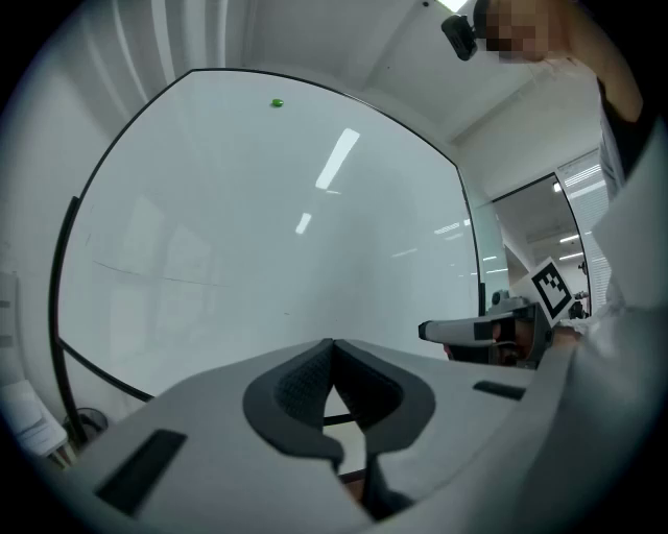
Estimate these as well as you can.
**What's nearer the camera in this picture, the spot at pixel (272, 348) or the spot at pixel (431, 348)?**
The spot at pixel (272, 348).

**How far apart, point to point, are the spot at pixel (235, 251) and the spot at pixel (389, 165)? Round it. Spell it out.**
Seventeen inches.

**Work out how far the spot at pixel (389, 165) is from the camera's viewpoint. Round it. Spell it out.**
Fifteen inches.

**what is distance of the spot at pixel (355, 148) to the camera
Round it. Spell it out.**
Fourteen inches.

**Which sits further from the lens, the spot at pixel (186, 274) or the spot at pixel (466, 256)?**
The spot at pixel (466, 256).

